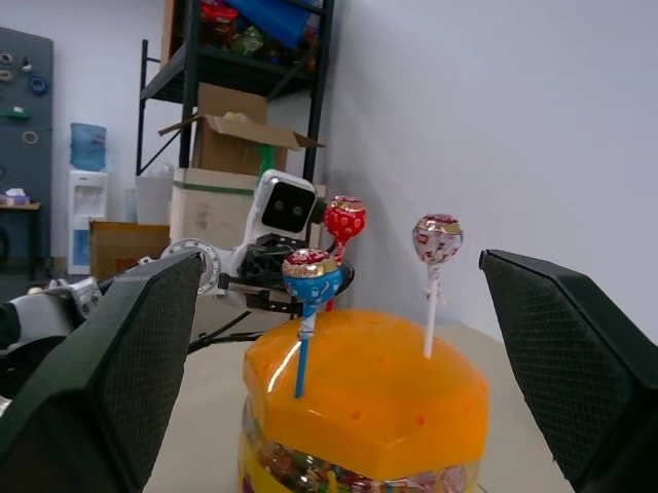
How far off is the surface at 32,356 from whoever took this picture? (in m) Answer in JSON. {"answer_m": 0.304}
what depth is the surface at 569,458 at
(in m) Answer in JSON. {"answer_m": 0.069}
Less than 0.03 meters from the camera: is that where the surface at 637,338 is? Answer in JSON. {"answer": false}
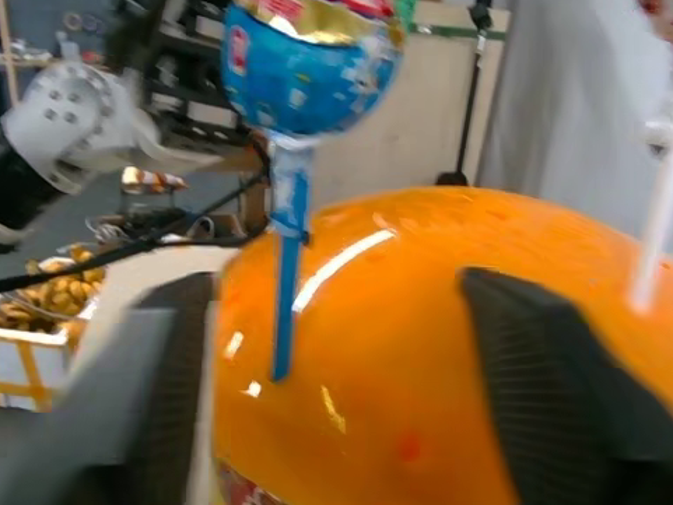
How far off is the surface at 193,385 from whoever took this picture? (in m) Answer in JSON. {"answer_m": 0.080}
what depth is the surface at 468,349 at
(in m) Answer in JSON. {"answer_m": 0.114}
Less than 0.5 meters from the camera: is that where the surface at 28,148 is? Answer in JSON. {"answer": true}
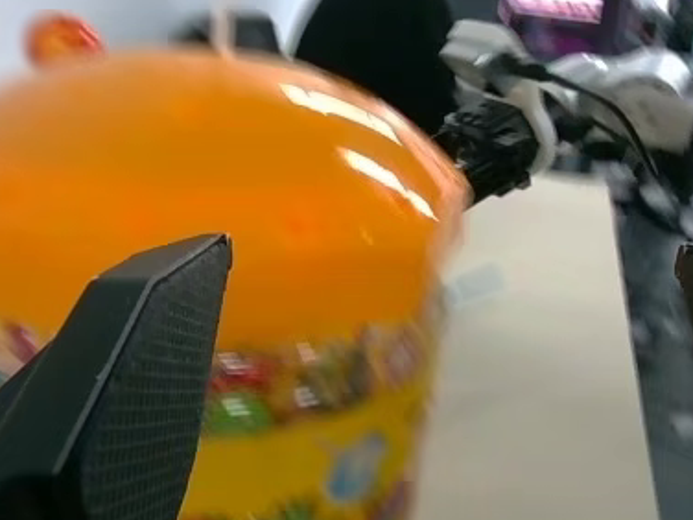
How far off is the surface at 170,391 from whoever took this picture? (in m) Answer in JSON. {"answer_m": 0.080}
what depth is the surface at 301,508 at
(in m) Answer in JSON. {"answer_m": 0.173}
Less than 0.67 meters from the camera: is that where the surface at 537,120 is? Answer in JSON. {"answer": true}
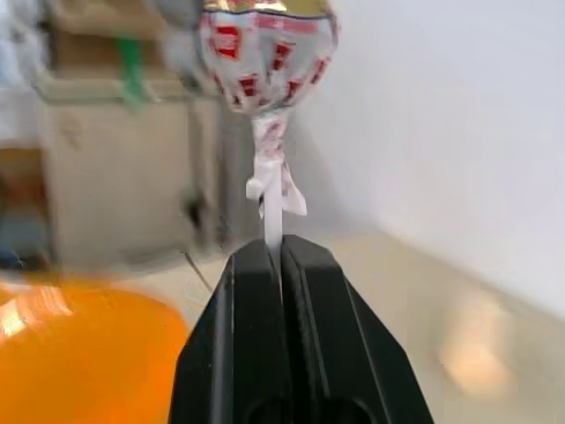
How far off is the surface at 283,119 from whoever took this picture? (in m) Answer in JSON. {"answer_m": 0.109}
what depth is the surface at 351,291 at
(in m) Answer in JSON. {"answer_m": 0.073}
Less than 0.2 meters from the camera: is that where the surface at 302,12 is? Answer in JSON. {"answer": true}
